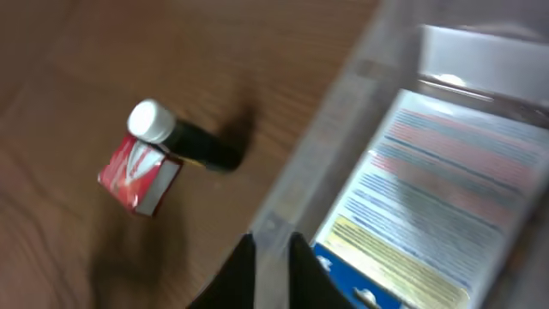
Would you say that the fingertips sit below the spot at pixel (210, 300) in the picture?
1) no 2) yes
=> 1
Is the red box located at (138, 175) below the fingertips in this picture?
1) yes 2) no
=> 2
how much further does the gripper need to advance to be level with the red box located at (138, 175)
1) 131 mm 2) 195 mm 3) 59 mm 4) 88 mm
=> 2
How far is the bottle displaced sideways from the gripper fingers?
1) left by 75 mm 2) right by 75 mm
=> 1
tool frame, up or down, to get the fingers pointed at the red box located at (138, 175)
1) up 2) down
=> 2
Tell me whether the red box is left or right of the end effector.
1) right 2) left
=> 2
